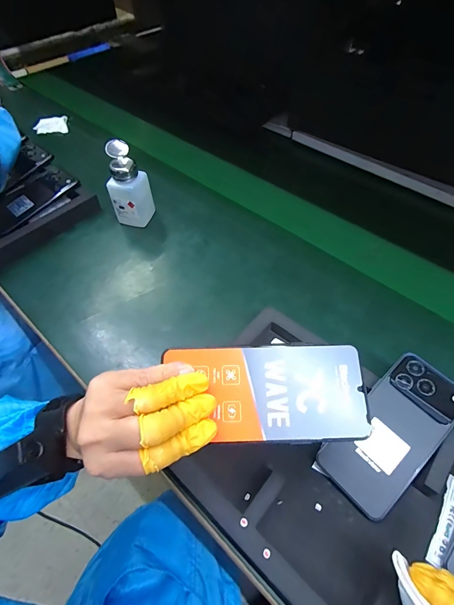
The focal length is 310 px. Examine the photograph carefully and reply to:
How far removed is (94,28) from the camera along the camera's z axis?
3.317ft

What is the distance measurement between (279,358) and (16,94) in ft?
3.421

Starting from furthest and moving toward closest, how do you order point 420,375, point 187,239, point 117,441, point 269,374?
point 187,239, point 420,375, point 269,374, point 117,441

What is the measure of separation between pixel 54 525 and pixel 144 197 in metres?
0.945

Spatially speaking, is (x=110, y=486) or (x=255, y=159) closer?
(x=255, y=159)

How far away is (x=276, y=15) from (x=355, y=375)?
1.060 meters

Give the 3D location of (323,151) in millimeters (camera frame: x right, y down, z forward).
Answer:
(219, -343, 696)

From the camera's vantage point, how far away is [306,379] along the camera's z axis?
24.6 cm

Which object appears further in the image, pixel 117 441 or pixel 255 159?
pixel 255 159

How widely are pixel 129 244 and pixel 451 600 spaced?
52.7cm

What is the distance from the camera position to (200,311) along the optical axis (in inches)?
17.34

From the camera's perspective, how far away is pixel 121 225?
54.3 centimetres

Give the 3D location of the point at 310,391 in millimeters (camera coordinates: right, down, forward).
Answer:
(66, 71, 243)

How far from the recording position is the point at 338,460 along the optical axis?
12.19 inches

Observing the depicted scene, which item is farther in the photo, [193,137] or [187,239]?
[193,137]

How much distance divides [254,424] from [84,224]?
0.468 m

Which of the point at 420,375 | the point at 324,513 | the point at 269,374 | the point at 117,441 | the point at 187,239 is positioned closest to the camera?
the point at 117,441

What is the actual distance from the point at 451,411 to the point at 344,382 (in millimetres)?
159

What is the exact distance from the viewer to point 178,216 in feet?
1.794

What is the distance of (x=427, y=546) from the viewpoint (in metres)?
0.280

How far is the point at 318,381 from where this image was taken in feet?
0.805

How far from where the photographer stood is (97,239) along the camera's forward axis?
1.707 feet

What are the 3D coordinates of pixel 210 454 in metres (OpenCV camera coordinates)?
(-0.017, 0.158, 0.319)
